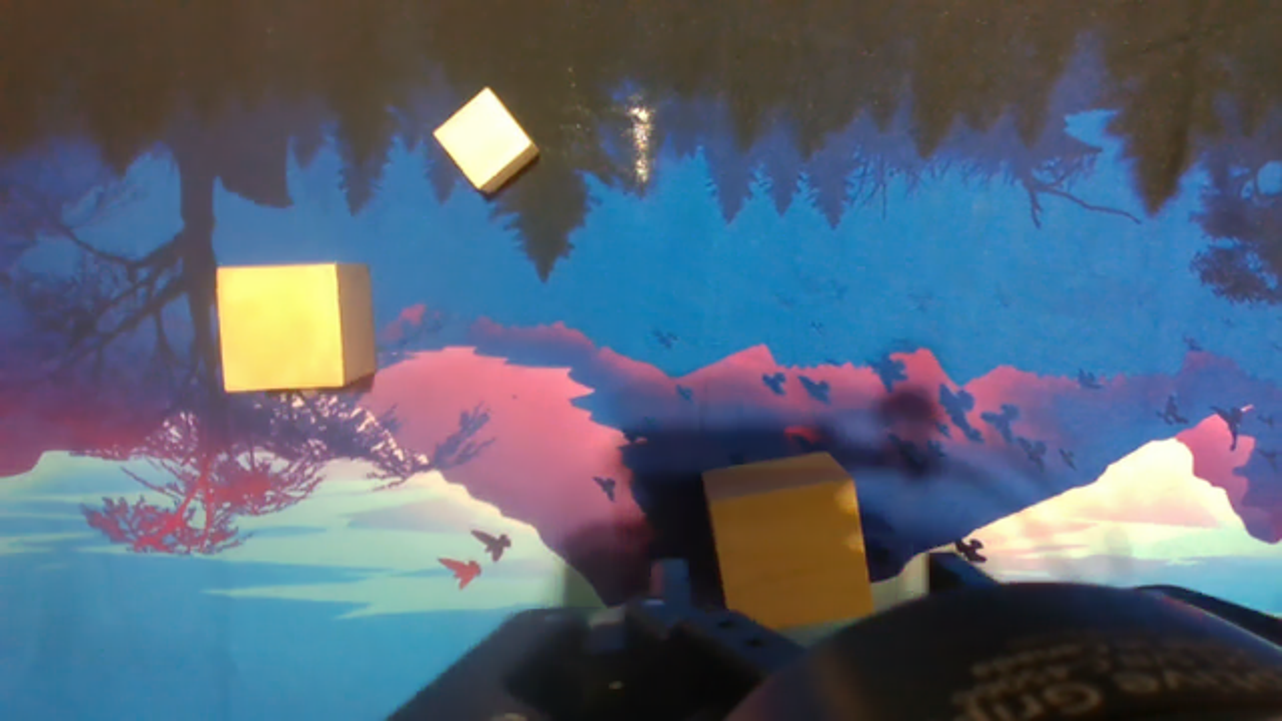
Does the tiny whitish cube at <485, 139> fit in 0.05 metres of space side to side? (yes/no)

Yes

Teleop here, how wide is the browner cube at <788, 539> so I can set the jaws, in metres?

Somewhere near 0.060 metres.

Work out how far the tiny whitish cube at <485, 139> is from the small block at <295, 327>. In metres, please.

It's about 0.110 metres.

